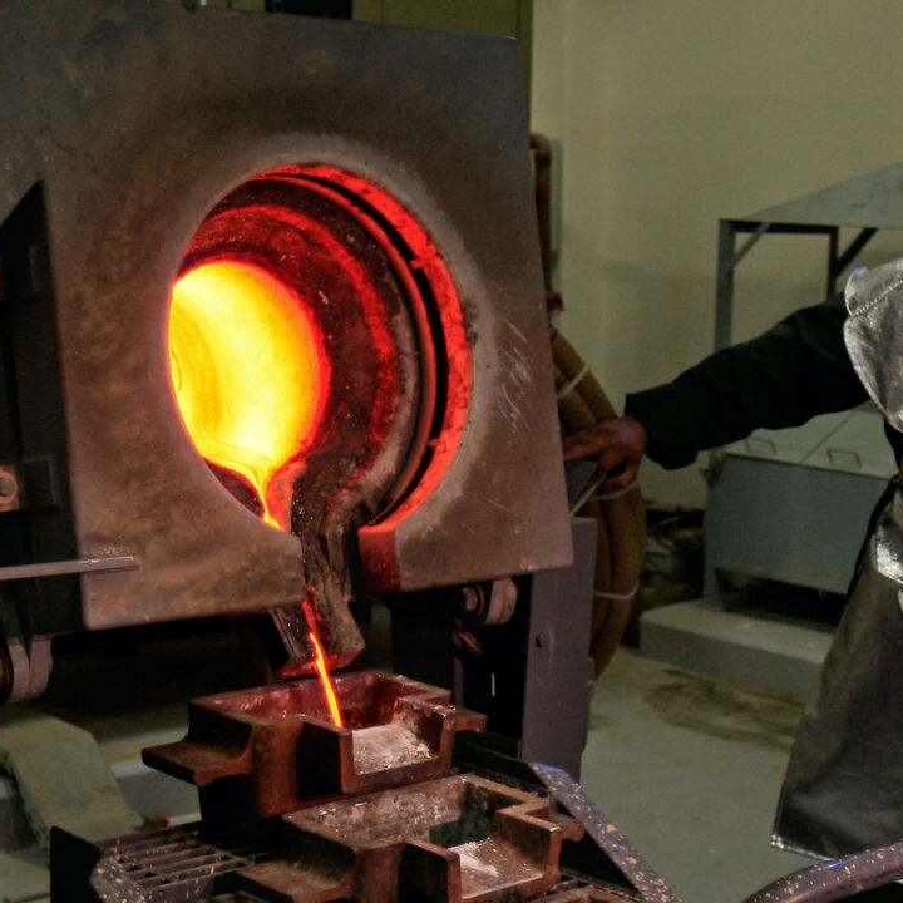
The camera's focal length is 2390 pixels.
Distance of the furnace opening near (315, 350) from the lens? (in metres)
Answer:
About 3.142m.
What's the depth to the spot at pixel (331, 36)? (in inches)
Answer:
About 115.0in.
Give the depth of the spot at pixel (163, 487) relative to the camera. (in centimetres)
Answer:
About 279.5cm.
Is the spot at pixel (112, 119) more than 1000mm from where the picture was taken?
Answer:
Yes.
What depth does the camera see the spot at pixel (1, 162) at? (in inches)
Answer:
About 106.4in.
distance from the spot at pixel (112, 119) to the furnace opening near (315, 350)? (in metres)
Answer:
About 0.505m.
